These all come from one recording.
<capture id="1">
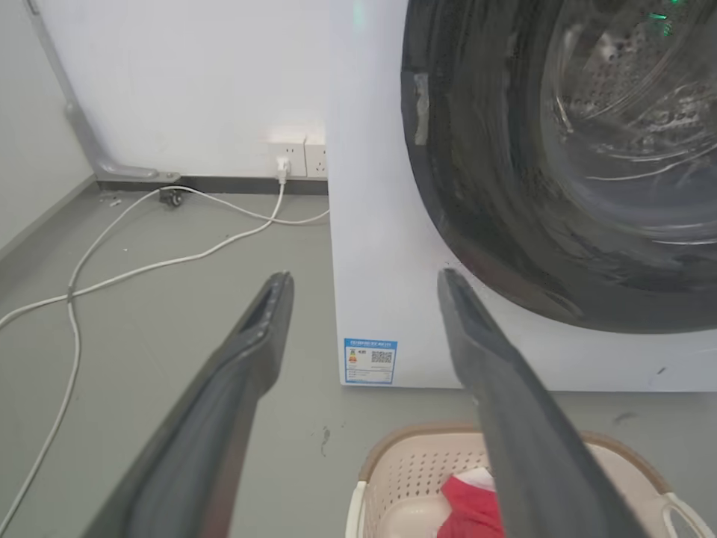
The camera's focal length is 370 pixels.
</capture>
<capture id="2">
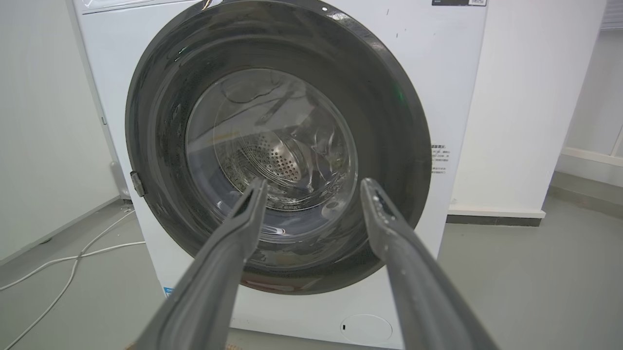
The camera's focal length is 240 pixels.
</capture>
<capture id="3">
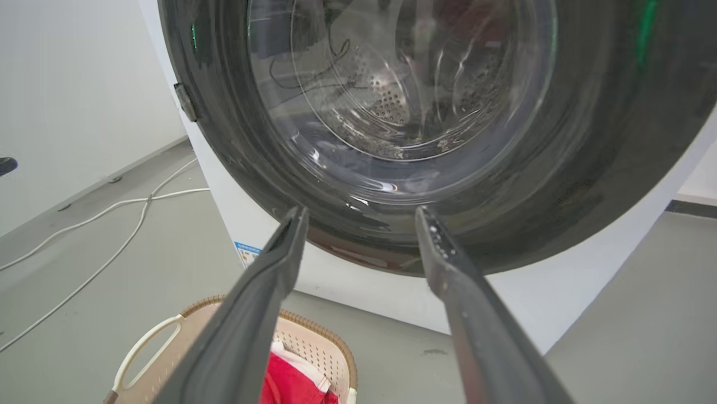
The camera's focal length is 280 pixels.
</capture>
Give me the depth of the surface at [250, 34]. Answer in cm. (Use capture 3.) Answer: 29.3 cm
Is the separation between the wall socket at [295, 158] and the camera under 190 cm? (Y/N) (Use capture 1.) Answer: Y
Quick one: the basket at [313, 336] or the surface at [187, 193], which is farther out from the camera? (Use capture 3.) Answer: The surface at [187, 193]
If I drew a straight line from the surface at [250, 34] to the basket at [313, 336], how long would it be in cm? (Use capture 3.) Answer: 40.6 cm
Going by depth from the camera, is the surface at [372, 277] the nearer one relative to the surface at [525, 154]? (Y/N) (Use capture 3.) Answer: N
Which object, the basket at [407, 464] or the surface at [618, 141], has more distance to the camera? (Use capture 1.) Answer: The basket at [407, 464]
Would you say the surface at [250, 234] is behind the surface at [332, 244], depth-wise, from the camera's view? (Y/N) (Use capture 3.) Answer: Y
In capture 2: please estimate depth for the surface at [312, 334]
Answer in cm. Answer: 56.2 cm
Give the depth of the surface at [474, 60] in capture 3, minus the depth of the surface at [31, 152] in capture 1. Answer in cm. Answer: -52.3 cm
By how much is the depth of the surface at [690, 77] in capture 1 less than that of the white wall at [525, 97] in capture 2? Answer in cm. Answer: 41.9 cm
